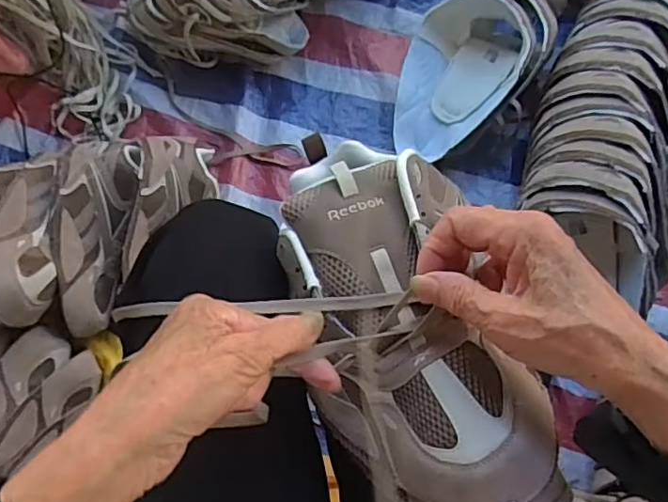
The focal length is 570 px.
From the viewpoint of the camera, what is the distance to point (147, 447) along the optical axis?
0.24 metres

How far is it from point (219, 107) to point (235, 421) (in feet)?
2.29

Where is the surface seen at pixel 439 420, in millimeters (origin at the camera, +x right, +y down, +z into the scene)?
(60, 97, 320)

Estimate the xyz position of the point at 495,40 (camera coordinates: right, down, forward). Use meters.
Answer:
(0.242, -0.313, 0.858)

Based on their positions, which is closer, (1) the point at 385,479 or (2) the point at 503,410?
(2) the point at 503,410

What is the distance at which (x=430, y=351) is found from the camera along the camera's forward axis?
0.34 m

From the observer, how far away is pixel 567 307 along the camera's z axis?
0.27 metres

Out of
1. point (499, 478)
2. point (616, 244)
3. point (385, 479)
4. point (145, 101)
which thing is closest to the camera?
point (499, 478)

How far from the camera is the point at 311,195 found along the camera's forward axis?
37.2cm

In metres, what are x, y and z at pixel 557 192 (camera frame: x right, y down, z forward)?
(0.274, -0.072, 0.690)

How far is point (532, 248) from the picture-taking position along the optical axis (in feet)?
0.91

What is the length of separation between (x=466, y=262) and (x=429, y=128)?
1.840 feet

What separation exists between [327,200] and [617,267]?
1.709ft

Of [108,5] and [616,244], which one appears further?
[108,5]

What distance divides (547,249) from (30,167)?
683 mm

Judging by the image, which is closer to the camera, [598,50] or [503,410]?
[503,410]

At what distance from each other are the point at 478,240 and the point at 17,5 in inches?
30.58

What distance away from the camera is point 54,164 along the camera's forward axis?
755 millimetres

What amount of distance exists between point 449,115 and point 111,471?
745 mm

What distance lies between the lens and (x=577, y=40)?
0.84 meters

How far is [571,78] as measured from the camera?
2.541 feet

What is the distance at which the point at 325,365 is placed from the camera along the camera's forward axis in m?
0.32

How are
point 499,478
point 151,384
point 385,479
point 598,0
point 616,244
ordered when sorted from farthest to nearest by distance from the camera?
1. point 598,0
2. point 616,244
3. point 385,479
4. point 499,478
5. point 151,384
